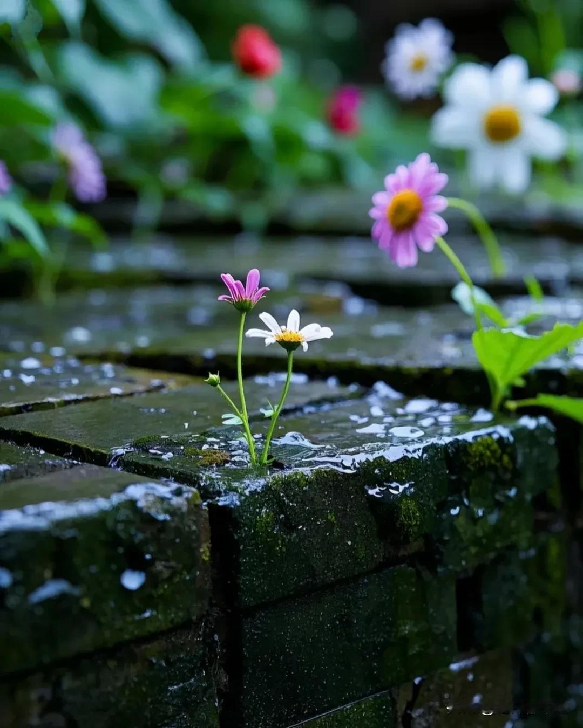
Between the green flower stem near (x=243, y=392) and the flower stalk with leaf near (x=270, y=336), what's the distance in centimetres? I'd say 4.4 cm.
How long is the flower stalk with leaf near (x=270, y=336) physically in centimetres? I'd say 9.3 cm.
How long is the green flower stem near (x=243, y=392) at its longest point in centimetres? Somewhere around 7.3 cm.
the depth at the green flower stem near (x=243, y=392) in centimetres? The green flower stem near (x=243, y=392) sits about 69.5 cm away.
